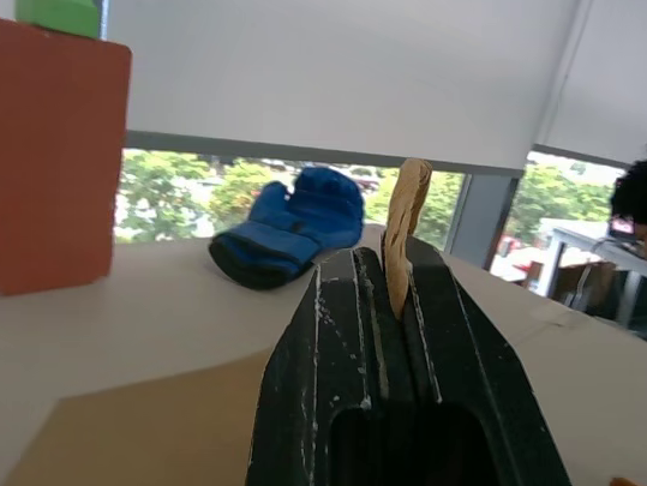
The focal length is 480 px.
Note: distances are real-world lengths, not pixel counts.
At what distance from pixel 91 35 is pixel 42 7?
0.039 meters

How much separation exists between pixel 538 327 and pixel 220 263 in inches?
15.45

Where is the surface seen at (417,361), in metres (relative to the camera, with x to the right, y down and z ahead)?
(0.012, 0.015, 0.062)

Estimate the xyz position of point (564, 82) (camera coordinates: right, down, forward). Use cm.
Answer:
(65.7, -43.9, 126.7)

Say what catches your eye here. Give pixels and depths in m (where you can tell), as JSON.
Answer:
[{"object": "red block", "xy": [41, 156]}, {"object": "blue boxing glove", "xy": [293, 227], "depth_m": 0.600}]

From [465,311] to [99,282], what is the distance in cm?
47.0

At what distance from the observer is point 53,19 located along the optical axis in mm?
359

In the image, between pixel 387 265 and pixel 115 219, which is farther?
pixel 115 219

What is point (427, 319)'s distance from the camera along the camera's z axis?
65 millimetres

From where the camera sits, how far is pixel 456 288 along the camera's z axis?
7.0 cm

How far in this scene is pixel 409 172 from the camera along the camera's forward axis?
0.083 metres

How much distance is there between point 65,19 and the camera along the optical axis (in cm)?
36.4

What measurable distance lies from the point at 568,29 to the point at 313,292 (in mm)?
1413

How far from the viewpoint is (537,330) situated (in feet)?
1.893

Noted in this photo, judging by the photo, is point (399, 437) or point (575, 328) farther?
point (575, 328)

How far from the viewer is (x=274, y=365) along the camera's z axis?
0.210ft

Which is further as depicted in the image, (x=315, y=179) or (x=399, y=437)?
(x=315, y=179)

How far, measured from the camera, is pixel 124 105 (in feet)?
1.375
